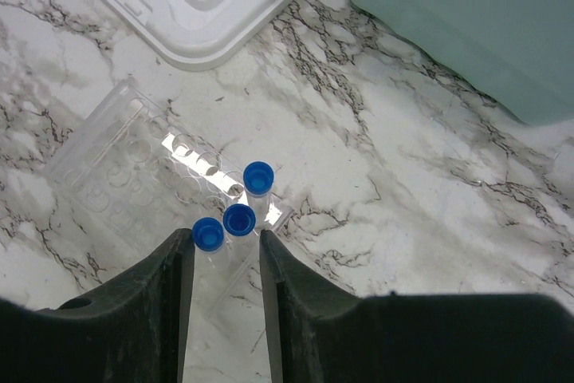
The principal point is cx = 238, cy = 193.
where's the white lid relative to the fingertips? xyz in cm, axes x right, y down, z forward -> (-2.3, -13.0, 8.8)
